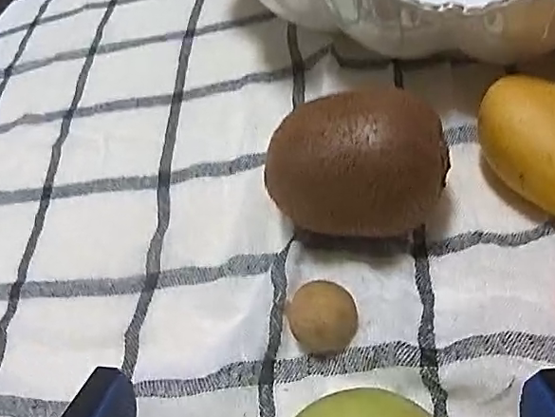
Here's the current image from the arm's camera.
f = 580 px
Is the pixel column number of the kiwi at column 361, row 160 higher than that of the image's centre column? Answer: Yes.
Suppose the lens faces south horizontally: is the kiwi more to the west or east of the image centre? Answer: West.
